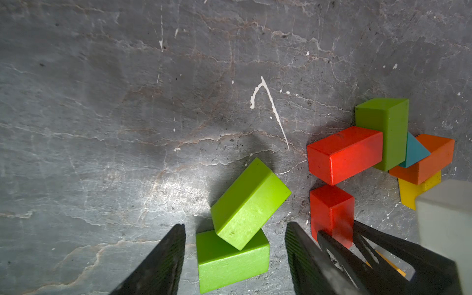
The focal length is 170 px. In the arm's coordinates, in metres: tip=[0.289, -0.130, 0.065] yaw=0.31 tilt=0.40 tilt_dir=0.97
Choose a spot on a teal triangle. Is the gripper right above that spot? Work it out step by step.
Teal triangle: pixel (417, 152)
Where the gripper would land: (215, 189)
Gap right in the picture ≈ 0.204 m
Gap up in the picture ≈ 0.023 m
Picture right, in the arm's axes = (cos(yaw), sin(yaw)) = (cos(0.31), sin(0.31)) = (0.952, 0.305)
Picture up, in the arm's axes = (-sin(yaw), cos(yaw)) = (-0.305, 0.952)
Move = gap right × picture right + gap up × picture up = 0.204 × (0.952, 0.305) + 0.023 × (-0.305, 0.952) = (0.187, 0.084) m
Goal = tip + move = (0.289, -0.130) + (0.187, 0.084) = (0.476, -0.046) m
Length of the move = √(0.187² + 0.084²) = 0.205 m
Lined up (within 0.02 m)? 0.205 ≥ 0.02, so no
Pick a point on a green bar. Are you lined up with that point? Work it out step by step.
Green bar: pixel (227, 265)
Where the gripper would land: (215, 189)
Gap right in the picture ≈ 0.002 m
Gap up in the picture ≈ -0.049 m
Picture right, in the arm's axes = (cos(yaw), sin(yaw)) = (cos(0.31), sin(0.31)) = (0.952, 0.305)
Picture up, in the arm's axes = (-sin(yaw), cos(yaw)) = (-0.305, 0.952)
Move = gap right × picture right + gap up × picture up = 0.002 × (0.952, 0.305) + (-0.049) × (-0.305, 0.952) = (0.017, -0.046) m
Goal = tip + move = (0.289, -0.130) + (0.017, -0.046) = (0.306, -0.176) m
Length of the move = √(0.017² + (-0.046)²) = 0.049 m
Lined up (within 0.02 m)? 0.049 ≥ 0.02, so no
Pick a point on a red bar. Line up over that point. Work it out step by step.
Red bar: pixel (341, 155)
Where the gripper would land: (215, 189)
Gap right in the picture ≈ 0.102 m
Gap up in the picture ≈ 0.029 m
Picture right, in the arm's axes = (cos(yaw), sin(yaw)) = (cos(0.31), sin(0.31)) = (0.952, 0.305)
Picture up, in the arm's axes = (-sin(yaw), cos(yaw)) = (-0.305, 0.952)
Move = gap right × picture right + gap up × picture up = 0.102 × (0.952, 0.305) + 0.029 × (-0.305, 0.952) = (0.088, 0.059) m
Goal = tip + move = (0.289, -0.130) + (0.088, 0.059) = (0.377, -0.071) m
Length of the move = √(0.088² + 0.059²) = 0.106 m
Already lined up (within 0.02 m)? 0.106 ≥ 0.02, so no
